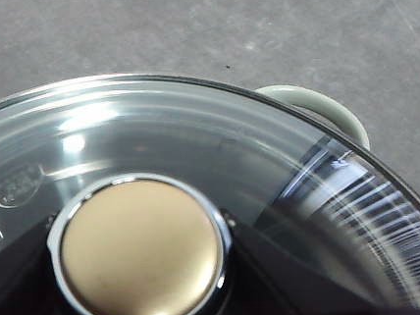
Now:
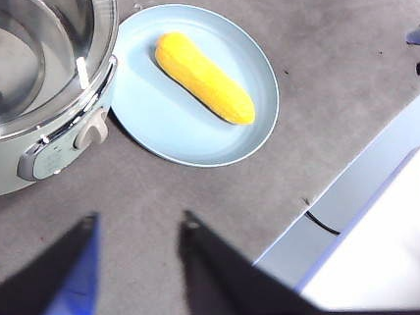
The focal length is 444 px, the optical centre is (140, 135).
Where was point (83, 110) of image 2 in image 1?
out of view
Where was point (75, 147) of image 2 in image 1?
out of view
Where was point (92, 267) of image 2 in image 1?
on the gripper
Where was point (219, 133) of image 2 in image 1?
out of view
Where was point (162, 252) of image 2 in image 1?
out of view
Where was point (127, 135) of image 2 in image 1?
out of view
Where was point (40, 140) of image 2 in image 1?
out of view
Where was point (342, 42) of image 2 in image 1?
out of view
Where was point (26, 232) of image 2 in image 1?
out of view
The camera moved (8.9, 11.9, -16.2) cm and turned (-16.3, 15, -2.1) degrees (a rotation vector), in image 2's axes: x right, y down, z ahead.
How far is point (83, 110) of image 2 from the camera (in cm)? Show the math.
Match in image 1: out of view, so can't triangulate
Estimated depth ≈ 32.9 cm
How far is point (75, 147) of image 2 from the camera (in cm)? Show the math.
Match in image 1: out of view, so can't triangulate
Estimated depth ≈ 36.0 cm
